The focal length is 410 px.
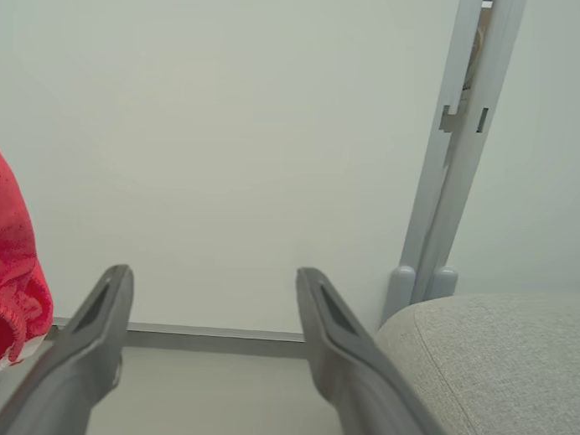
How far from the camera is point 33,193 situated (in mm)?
592

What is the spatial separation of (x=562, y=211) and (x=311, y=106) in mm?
401

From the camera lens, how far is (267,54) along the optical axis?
55.9 cm

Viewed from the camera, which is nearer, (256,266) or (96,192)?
(96,192)

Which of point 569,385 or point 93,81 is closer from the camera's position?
point 569,385

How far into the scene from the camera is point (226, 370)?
2.360ft

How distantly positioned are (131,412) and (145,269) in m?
0.235

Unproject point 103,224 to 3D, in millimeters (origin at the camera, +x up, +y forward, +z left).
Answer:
(-9, 626, 302)

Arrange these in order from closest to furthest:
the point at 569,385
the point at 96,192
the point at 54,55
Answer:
the point at 569,385
the point at 54,55
the point at 96,192

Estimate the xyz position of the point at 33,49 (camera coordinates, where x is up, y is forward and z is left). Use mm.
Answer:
(235, 513, 348)

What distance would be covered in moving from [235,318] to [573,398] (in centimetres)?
50.1

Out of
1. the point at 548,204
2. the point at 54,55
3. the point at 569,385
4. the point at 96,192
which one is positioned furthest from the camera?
the point at 548,204

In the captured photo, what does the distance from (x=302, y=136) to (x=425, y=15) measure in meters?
0.206

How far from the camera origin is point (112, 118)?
1.855ft

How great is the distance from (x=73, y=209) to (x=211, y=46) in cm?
32.9

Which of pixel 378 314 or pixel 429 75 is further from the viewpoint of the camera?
pixel 378 314

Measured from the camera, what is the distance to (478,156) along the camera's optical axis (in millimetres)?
644

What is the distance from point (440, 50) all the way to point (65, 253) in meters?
0.633

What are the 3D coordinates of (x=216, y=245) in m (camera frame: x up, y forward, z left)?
(-0.045, 0.661, 0.118)

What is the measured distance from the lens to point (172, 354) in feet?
2.419

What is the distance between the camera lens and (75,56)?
526 mm

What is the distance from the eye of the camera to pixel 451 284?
70.5 centimetres

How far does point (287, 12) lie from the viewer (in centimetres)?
54.2
